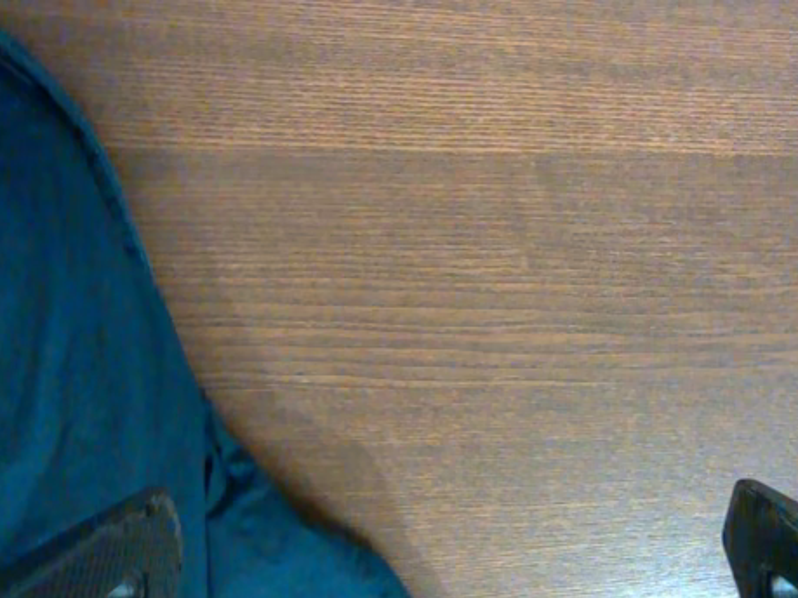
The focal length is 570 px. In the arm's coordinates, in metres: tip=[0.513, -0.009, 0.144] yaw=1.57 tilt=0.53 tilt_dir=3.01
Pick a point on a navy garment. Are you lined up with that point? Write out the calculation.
Navy garment: at (59, 418)
Spot straight below the gripper: (428, 415)
Offset right in the image ~ -0.140 m
Offset up in the image ~ 0.002 m
Image right, in the arm's axes = (cos(yaw), sin(yaw)) = (cos(1.57), sin(1.57)) = (0.001, 1.000)
Image up, in the arm's axes = (-sin(yaw), cos(yaw)) = (-1.000, 0.001)
Move = offset right * image right + offset up * image up = -0.140 * (0.001, 1.000) + 0.002 * (-1.000, 0.001) = (-0.002, -0.140) m
New position = tip + move = (0.513, -0.009) + (-0.002, -0.140) = (0.511, -0.149) m
Distance to move = sqrt((-0.002)**2 + (-0.140)**2) = 0.140 m
Lined up (within 0.02 m)? 0.140 >= 0.02, so no
